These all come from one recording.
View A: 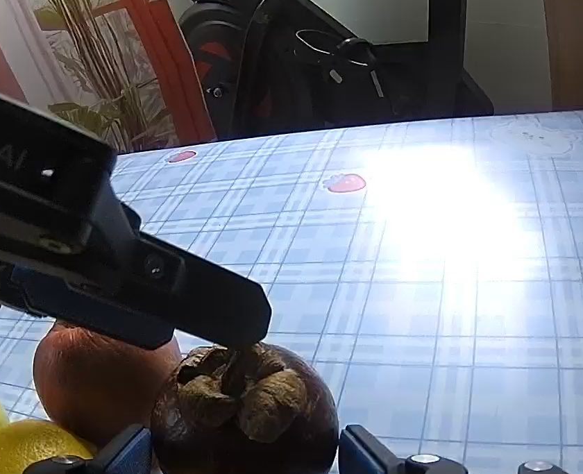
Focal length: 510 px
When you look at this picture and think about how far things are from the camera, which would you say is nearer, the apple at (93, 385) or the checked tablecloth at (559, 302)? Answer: the apple
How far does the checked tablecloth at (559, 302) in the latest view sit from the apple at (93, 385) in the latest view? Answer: roughly 19.6 cm
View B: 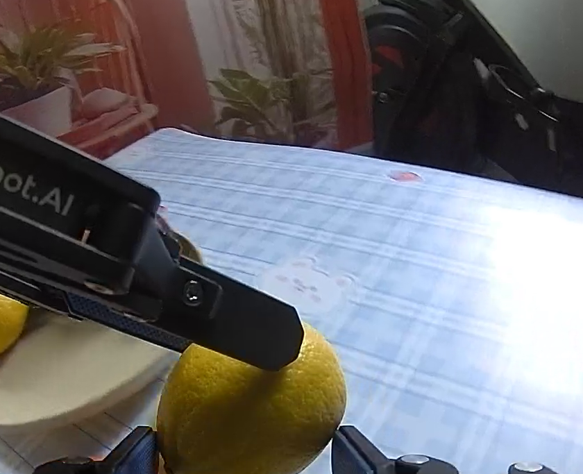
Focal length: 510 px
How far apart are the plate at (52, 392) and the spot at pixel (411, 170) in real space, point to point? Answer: roughly 34.3 cm
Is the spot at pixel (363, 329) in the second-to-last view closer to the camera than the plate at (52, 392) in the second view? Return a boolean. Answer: true
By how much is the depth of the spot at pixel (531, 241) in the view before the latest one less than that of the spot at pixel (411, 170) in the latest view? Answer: 21.0 cm
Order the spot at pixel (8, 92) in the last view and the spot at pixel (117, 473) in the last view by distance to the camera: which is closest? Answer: the spot at pixel (117, 473) in the last view
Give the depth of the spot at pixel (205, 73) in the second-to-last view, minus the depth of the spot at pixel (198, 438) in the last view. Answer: 111.6 cm
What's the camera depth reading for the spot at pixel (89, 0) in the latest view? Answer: roughly 80.1 cm
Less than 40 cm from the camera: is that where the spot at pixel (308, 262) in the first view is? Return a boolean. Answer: true
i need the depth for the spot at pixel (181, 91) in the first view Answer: roughly 115.3 cm
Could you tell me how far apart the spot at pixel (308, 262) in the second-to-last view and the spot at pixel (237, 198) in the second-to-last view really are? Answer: roughly 10.3 cm
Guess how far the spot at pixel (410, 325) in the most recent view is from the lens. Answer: roughly 28.6 cm
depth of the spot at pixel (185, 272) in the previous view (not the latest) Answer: roughly 11.7 cm
